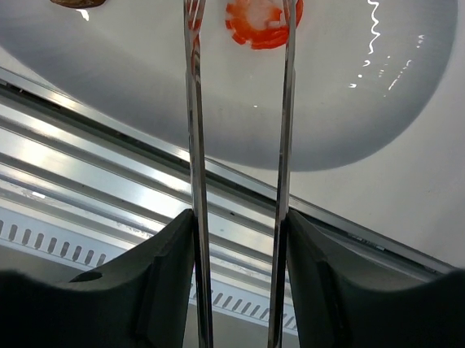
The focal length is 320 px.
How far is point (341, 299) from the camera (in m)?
0.065
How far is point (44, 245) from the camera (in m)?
0.280
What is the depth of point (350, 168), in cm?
27.4
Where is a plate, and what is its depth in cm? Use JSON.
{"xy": [375, 36], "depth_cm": 21.7}
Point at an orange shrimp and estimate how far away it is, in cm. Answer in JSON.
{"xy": [252, 15], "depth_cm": 20.5}
